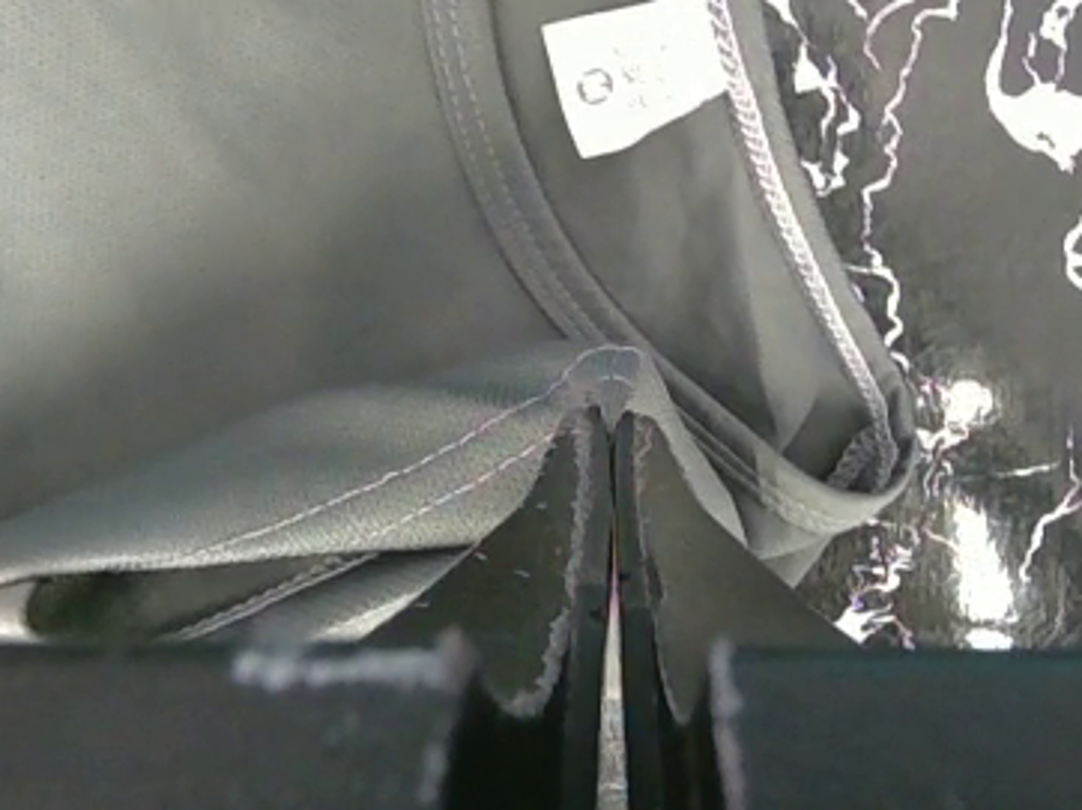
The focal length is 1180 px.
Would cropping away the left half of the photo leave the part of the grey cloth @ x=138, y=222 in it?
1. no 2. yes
1
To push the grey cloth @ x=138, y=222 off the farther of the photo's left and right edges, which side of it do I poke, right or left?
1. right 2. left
2
